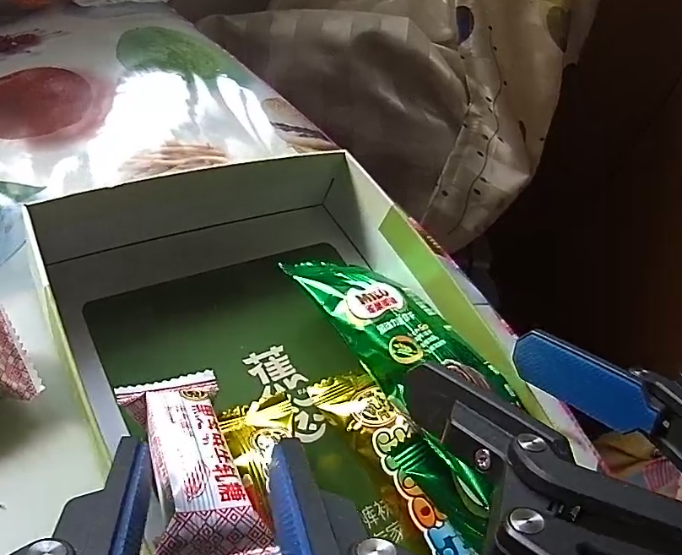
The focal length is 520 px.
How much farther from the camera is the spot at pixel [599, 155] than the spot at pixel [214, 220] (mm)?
503

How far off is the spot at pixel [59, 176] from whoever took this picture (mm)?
219

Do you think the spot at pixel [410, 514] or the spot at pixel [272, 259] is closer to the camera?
spot at pixel [410, 514]

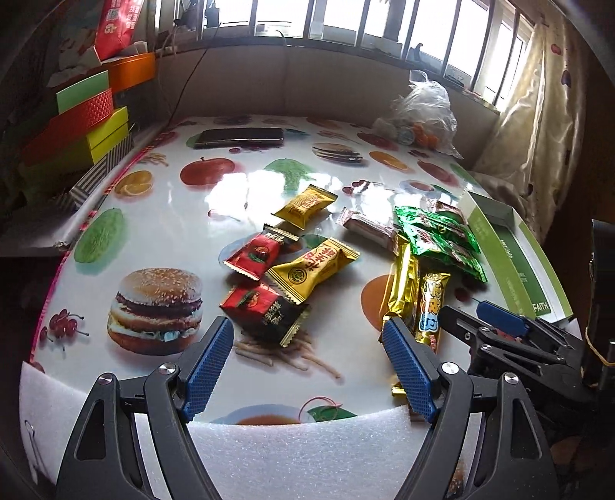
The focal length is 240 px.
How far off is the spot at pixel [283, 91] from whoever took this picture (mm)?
499

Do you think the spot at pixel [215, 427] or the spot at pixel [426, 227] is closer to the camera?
spot at pixel [215, 427]

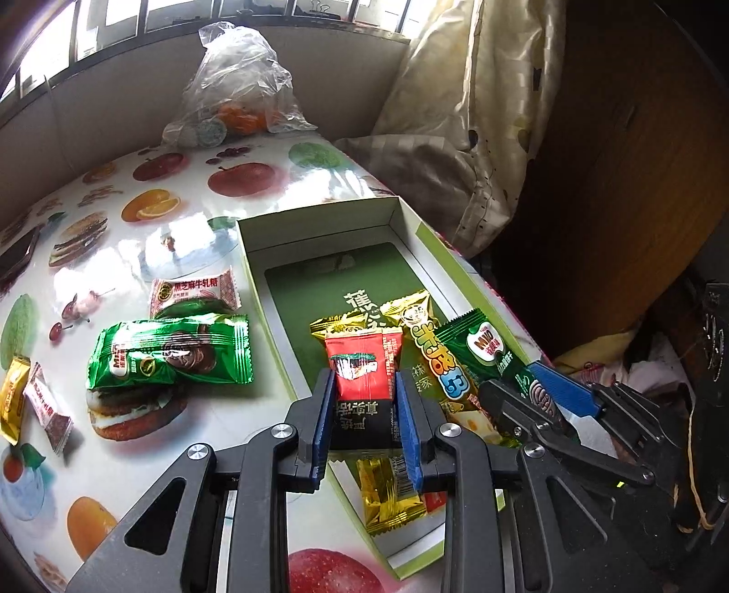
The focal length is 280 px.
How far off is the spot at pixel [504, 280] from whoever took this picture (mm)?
818

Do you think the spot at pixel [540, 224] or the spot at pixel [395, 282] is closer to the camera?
spot at pixel [395, 282]

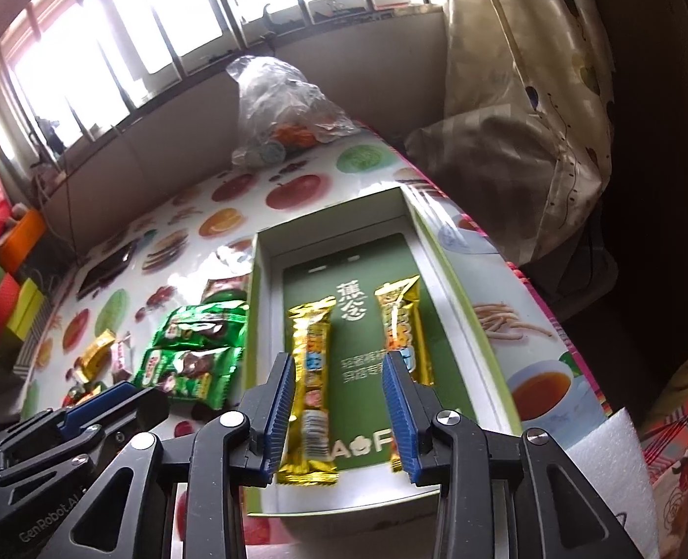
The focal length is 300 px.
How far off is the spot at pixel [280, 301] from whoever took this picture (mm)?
262

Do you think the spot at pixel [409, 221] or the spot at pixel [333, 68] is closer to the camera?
spot at pixel [409, 221]

